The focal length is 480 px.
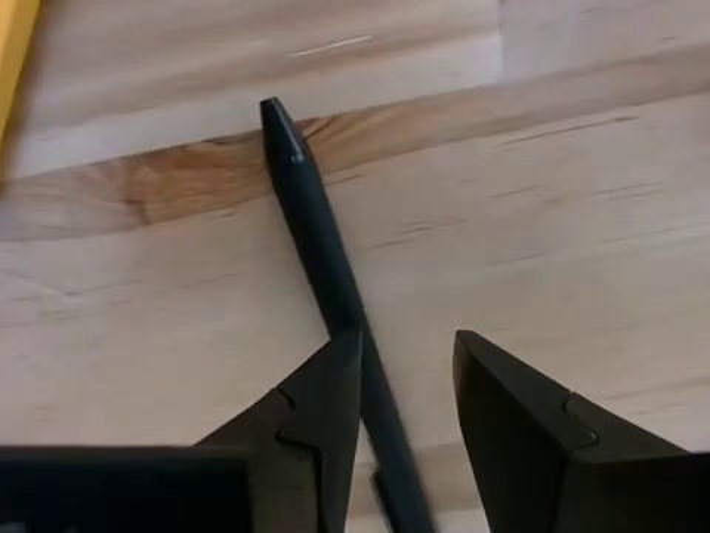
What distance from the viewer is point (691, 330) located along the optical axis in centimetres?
12.1

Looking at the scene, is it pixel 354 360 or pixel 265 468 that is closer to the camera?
pixel 265 468

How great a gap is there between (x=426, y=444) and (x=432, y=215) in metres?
0.067

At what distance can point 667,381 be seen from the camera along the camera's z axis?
0.127 metres

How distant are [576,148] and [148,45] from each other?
8.9cm

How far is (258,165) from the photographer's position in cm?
10.2

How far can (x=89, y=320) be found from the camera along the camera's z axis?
0.115m

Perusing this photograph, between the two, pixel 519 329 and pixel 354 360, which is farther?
pixel 519 329

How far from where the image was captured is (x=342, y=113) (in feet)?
0.321

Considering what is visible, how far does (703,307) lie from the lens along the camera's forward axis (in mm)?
118

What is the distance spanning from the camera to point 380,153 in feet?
0.332

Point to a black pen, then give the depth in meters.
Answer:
(311, 194), 0.102 meters

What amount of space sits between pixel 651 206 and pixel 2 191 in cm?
14.3

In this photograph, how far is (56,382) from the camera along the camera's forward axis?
12.2 cm

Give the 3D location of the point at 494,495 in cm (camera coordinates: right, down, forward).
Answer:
(2.4, 3.9, 8.0)

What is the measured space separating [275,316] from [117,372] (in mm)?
43

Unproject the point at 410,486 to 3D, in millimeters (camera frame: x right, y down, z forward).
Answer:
(16, 62, 134)
